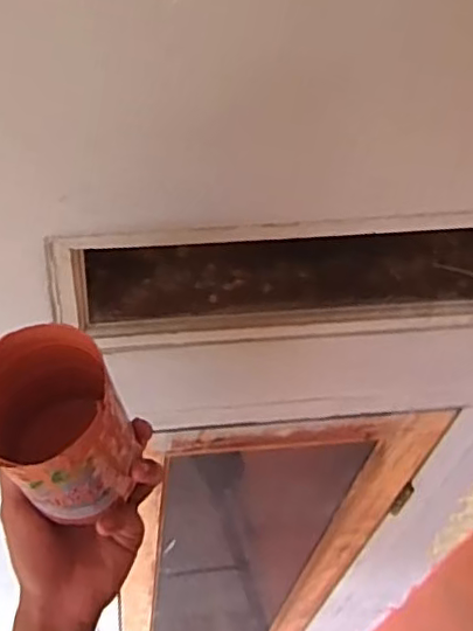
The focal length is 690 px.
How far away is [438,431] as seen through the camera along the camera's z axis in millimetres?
873

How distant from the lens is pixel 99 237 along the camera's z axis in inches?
20.00

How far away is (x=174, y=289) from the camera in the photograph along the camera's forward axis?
2.098 feet

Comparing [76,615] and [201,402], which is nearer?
[76,615]

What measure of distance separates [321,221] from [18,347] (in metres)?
0.249

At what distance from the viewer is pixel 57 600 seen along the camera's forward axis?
1.537 feet

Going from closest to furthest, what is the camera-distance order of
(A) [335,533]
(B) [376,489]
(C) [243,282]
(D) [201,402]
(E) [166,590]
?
(C) [243,282] < (D) [201,402] < (B) [376,489] < (A) [335,533] < (E) [166,590]

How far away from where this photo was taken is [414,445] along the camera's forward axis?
89.5 centimetres

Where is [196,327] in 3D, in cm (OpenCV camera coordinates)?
(-3.7, 1.0, 62.4)

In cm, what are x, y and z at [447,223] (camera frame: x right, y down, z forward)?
(15.9, -7.2, 54.6)

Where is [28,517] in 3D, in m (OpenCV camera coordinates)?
(-0.144, 0.139, 0.473)

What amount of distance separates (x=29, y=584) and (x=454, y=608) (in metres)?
1.071

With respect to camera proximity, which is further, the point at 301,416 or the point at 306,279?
the point at 301,416

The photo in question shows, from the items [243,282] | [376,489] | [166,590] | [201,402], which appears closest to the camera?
[243,282]

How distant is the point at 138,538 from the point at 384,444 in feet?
1.543

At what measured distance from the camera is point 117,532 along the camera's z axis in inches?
18.99

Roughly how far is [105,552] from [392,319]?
33.4cm

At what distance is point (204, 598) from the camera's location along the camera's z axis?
247.8 cm

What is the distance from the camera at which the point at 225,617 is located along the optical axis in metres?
2.473

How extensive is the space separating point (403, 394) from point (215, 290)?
267 millimetres

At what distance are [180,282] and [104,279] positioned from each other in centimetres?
7.2

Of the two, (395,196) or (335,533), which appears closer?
(395,196)

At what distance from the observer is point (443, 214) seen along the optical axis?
1.767 ft
